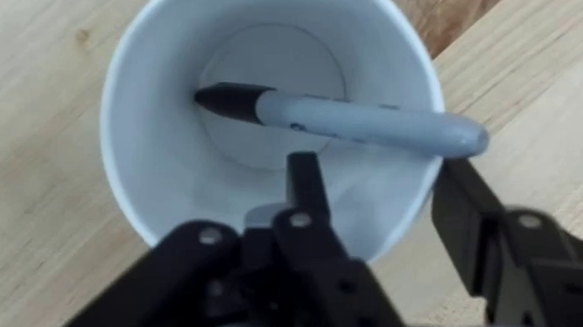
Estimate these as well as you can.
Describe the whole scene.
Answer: A white cup, seen from above, stands on a light wooden surface with a marker resting inside it. The marker has a grey barrel and a black end, and its grey end leans over the cup's rim. Black gripper fingers reach in from the bottom of the view, with one over the cup's opening and another outside its rim.
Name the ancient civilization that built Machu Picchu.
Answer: Machu Picchu was built by the Inca civilization.
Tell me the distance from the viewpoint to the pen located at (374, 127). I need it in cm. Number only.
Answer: 15.6
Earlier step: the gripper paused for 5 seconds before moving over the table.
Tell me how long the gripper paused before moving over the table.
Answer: The gripper paused for 5 seconds.
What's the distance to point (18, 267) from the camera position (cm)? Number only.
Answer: 27.2
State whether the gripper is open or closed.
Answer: Open
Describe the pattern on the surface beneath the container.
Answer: The surface has a light wood grain with diagonal lines and some darker brown patches.
